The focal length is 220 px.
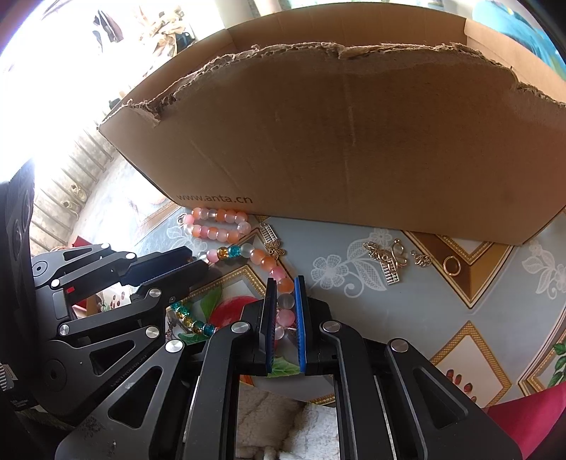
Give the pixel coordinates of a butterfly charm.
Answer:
(275, 249)

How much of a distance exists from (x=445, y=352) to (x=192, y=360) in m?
0.144

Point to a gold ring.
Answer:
(452, 264)

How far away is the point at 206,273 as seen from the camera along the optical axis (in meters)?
0.163

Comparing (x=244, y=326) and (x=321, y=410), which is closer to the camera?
(x=244, y=326)

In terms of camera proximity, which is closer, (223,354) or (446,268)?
(223,354)

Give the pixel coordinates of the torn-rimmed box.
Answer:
(354, 142)

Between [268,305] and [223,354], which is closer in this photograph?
[223,354]

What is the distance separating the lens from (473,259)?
11.3 centimetres

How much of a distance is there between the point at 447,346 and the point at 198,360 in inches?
5.64

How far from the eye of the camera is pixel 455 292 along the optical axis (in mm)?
110

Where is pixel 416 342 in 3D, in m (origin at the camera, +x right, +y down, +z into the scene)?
(0.080, 0.070, 0.107)

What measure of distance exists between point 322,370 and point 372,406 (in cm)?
2.7

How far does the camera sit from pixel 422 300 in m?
0.116

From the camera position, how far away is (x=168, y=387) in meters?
0.045

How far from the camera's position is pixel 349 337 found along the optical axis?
0.072m

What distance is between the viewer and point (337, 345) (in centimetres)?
7.1

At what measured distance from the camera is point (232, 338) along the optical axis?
7.1cm

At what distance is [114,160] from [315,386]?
2417 mm

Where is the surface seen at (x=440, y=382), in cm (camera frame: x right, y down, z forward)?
(4.8, 4.8, 4.4)
